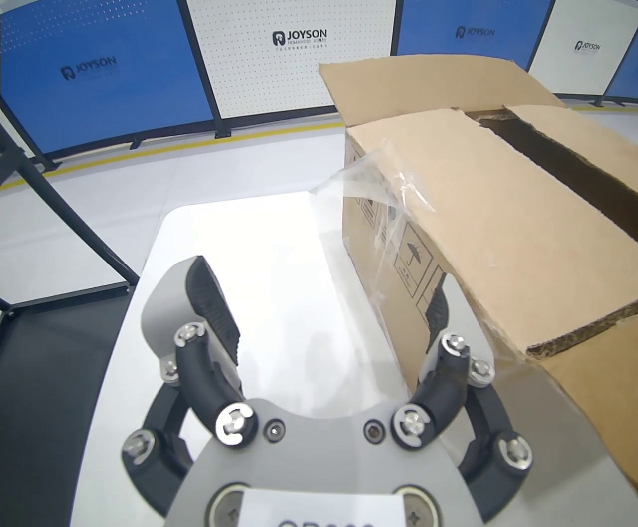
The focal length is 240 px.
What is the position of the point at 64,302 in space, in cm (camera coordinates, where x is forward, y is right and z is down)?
(53.8, -63.5, 9.4)

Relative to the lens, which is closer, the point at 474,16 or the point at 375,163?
the point at 375,163

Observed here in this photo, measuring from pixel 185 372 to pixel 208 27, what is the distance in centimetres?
220.9

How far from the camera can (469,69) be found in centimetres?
27.9

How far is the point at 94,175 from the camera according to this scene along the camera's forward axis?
164.0 cm

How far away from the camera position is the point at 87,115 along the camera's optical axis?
1.571 metres

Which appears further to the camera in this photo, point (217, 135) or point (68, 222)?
point (217, 135)

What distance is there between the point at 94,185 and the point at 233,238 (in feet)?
6.401

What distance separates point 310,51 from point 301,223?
6.582 ft

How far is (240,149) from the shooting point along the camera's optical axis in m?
1.803

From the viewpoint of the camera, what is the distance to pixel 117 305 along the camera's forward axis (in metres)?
0.538

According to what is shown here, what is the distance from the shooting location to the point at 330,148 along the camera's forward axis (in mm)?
1778

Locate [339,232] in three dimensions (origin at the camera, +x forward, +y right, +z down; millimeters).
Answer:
(368, 24, -48)

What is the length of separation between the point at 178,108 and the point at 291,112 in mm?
869

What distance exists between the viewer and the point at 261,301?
0.979 ft

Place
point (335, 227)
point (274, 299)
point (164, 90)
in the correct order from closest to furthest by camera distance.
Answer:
1. point (274, 299)
2. point (335, 227)
3. point (164, 90)

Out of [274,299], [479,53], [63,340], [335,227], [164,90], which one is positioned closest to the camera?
[274,299]

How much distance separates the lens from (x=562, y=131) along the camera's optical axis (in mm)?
220

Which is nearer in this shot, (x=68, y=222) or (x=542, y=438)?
(x=542, y=438)

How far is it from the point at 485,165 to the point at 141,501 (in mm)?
394

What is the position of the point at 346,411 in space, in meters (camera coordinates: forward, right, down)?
(0.223, 0.021, 0.141)

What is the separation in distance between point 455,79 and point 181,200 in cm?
156.1

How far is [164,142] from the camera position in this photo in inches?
75.48
